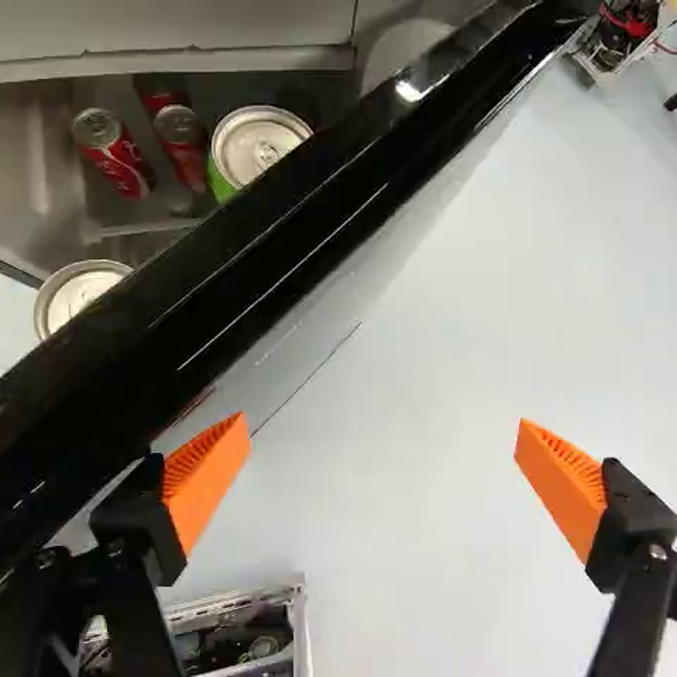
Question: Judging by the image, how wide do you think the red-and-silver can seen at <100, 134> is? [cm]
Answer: Approx. 5.3 centimetres.

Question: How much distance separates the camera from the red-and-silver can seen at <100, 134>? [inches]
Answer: Approx. 14.8 inches.

